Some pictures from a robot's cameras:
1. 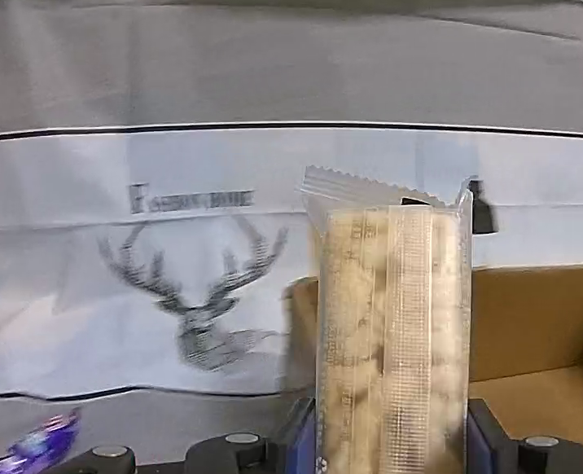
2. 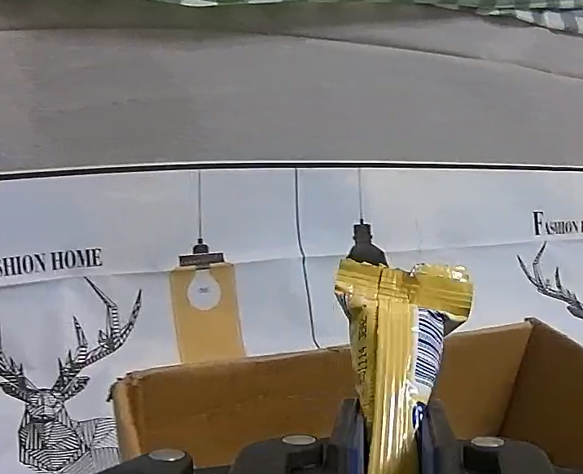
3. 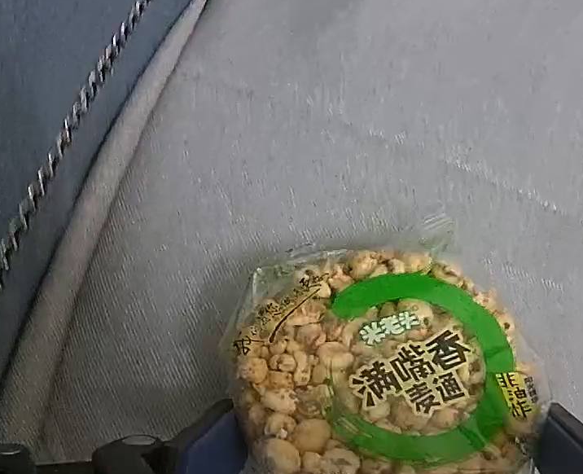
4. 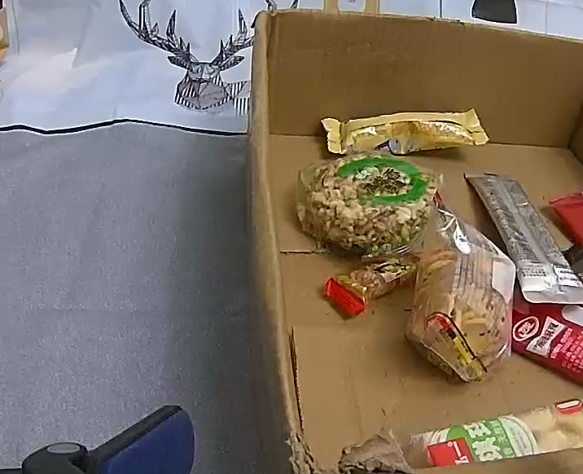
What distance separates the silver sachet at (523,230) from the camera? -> 35.7 cm.
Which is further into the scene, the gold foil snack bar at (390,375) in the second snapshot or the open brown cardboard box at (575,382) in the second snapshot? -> The open brown cardboard box.
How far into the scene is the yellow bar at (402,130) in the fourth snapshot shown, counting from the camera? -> 43.8 cm.
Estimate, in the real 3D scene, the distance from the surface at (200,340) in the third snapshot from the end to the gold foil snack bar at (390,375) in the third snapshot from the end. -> 41.6 cm.
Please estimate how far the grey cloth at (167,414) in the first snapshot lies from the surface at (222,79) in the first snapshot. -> 33.3 cm.
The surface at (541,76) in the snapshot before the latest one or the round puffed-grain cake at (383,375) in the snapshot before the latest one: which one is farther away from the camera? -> The surface at (541,76) in the snapshot before the latest one.
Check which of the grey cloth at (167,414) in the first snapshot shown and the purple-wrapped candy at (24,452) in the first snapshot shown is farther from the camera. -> The grey cloth.
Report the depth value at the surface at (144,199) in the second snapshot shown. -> 52.8 cm.
